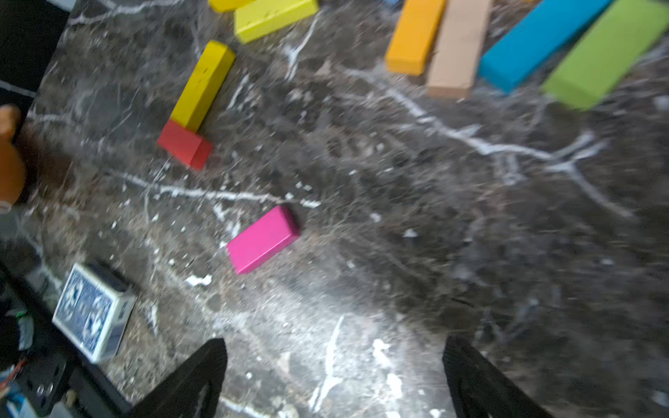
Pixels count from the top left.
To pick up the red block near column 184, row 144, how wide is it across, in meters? 0.030
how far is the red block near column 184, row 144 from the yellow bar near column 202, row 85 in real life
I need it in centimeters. 6.2
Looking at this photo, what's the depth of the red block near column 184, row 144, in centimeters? 24.4
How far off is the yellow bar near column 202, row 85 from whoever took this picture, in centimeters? 25.0
